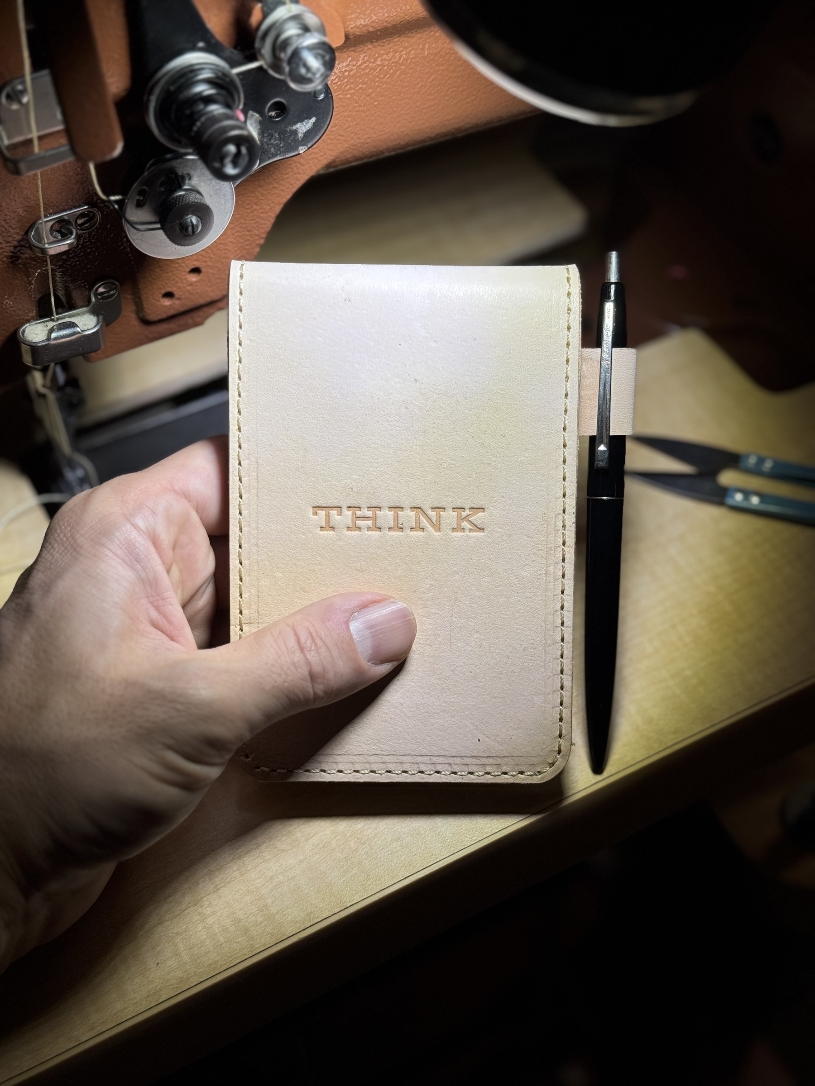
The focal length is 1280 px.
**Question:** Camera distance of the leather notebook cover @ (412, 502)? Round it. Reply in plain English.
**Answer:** The leather notebook cover @ (412, 502) sits about 33 cm away.

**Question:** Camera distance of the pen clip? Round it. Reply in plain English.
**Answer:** Depth: 34 cm.

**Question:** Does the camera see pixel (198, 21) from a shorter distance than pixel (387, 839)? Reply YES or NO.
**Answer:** YES

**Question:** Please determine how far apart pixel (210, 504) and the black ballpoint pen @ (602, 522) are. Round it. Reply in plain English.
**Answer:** Just about 11 cm.

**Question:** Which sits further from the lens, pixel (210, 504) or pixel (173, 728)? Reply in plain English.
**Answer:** Pixel (210, 504) is deeper.

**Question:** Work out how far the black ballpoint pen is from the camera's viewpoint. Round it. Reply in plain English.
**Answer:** It's 35 cm away.

